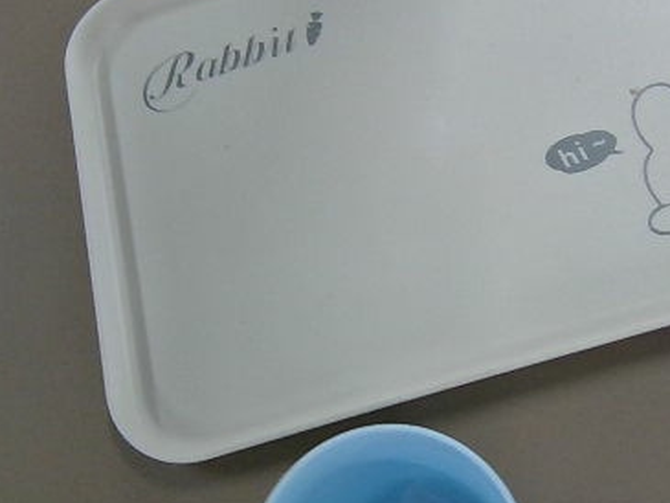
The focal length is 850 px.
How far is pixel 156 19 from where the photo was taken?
16.15 inches

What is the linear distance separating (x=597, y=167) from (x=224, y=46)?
0.582 ft

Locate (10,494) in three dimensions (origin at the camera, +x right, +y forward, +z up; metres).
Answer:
(-0.130, 0.349, -0.098)

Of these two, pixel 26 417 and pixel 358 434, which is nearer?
pixel 358 434

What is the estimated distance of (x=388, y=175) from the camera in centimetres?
35.4

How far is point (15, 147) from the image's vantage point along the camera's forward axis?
1.336 ft

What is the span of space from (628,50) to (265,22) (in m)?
0.16

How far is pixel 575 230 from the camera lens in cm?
32.6

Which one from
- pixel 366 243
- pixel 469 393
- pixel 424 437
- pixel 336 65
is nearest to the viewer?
pixel 424 437

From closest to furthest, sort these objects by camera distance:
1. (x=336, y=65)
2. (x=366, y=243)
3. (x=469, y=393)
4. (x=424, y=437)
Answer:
(x=424, y=437) < (x=469, y=393) < (x=366, y=243) < (x=336, y=65)

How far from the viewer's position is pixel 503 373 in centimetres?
31.0

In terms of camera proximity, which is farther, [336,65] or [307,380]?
[336,65]

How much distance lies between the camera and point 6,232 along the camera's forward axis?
393 mm

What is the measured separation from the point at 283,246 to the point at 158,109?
0.09 meters

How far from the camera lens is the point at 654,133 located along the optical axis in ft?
1.09

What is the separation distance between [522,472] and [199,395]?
0.13 meters

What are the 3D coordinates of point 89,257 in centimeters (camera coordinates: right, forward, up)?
(-10.4, 36.9, -0.3)

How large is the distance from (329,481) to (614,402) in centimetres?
11.6

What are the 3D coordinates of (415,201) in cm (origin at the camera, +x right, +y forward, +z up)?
(3.3, 34.7, 2.1)

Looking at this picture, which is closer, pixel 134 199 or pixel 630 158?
pixel 630 158

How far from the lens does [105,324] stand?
35.6 centimetres

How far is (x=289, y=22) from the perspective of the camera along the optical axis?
392 millimetres

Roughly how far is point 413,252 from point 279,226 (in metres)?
0.06
